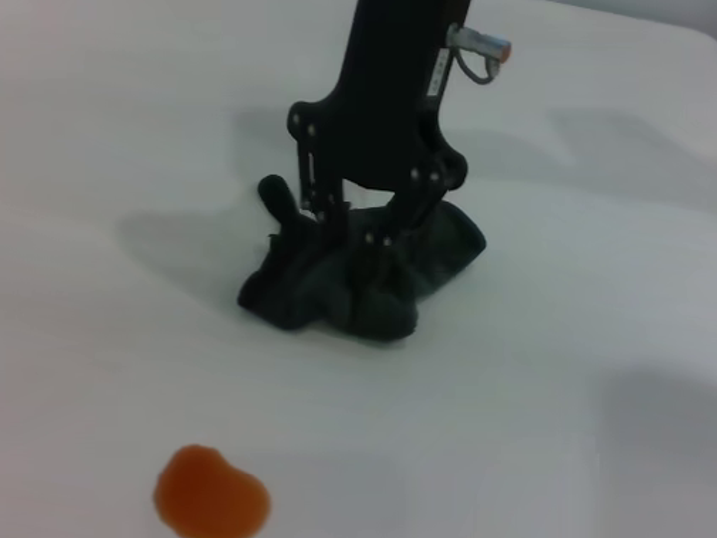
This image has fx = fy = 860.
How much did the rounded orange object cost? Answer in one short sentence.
I can't tell its price from a photo.

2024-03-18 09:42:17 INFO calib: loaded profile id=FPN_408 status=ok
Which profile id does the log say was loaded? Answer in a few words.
FPN_408

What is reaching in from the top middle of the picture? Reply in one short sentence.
It looks like a black robotic arm.

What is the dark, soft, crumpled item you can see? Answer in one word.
Cloth

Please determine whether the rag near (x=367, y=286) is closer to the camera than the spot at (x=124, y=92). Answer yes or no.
yes

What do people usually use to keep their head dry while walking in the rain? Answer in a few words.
An umbrella or a hood

